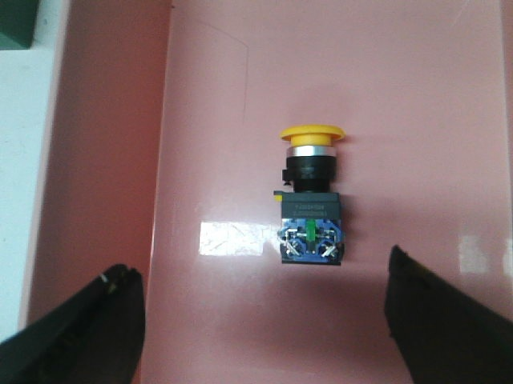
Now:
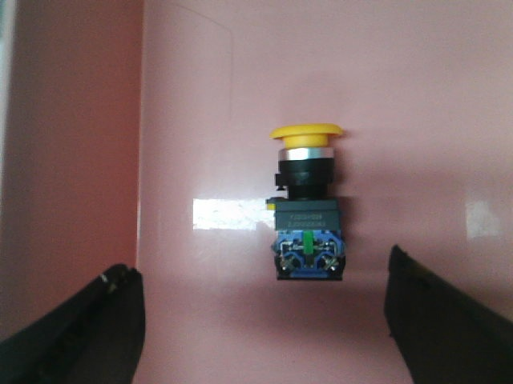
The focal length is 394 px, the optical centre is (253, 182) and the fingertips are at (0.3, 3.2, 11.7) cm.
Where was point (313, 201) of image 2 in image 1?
[317, 194]
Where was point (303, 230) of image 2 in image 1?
[306, 218]
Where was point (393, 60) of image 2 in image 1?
[392, 74]
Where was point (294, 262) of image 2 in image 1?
[297, 247]
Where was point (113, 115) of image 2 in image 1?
[139, 120]
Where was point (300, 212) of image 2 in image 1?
[305, 203]
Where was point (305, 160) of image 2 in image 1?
[310, 156]
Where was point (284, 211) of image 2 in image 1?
[290, 201]
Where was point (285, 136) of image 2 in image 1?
[293, 135]
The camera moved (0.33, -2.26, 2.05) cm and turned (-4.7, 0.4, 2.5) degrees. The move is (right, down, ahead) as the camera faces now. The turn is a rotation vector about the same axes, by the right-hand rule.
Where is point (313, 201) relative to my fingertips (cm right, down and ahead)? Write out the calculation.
In image 1: (317, 194)
Lens distortion: small
Corrected for the turn = (317, 194) rotated by (4.7, -0.4, -2.5) degrees = (314, 159)
Shift in y = 159 − 201 = -42 px
Pixels from centre = 159 − 182 = -23 px
Depth = (focal length × move down − pixels from centre × move ahead) / shift = (394 × (-2.26) − (-23) × 2.05) / (-42) = (-890.44 − (-47.15)) / (-42) = -843.29 / (-42) = 20.1 cm
Right of the camera = (x − centre x) × depth / focal length = (313 − 253) × 20.1 / 394 = 3.1 cm
Down from the camera = (y − centre y) × depth / focal length = (201 − 182) × 20.1 / 394 = 1.0 cm
From the fingertips = (right, down, depth) − fingertips = (3.1, 1.0, 20.1) − (0.3, 3.2, 11.7) = (2.8, -2.2, 8.4) cm
If I closed now, would that point be between the fingertips? no
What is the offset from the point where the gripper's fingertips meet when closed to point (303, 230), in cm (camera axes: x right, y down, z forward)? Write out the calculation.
In image 1: (306, 218)
Lens distortion: small
Corrected for the turn = (306, 218) rotated by (4.7, -0.4, -2.5) degrees = (304, 183)
Shift in y = 183 − 230 = -47 px
Pixels from centre = 183 − 182 = 1 px
Depth = (focal length × move down − pixels from centre × move ahead) / shift = (394 × (-2.26) − 1 × 2.05) / (-47) = (-890.44 − 2.05) / (-47) = -892.49 / (-47) = 19.0 cm
Right of the camera = (x − centre x) × depth / focal length = (303 − 253) × 19.0 / 394 = 2.4 cm
Down from the camera = (y − centre y) × depth / focal length = (230 − 182) × 19.0 / 394 = 2.3 cm
From the fingertips = (right, down, depth) − fingertips = (2.4, 2.3, 19.0) − (0.3, 3.2, 11.7) = (2.1, -0.9, 7.3) cm
If I closed now, would that point be between the fingertips? no
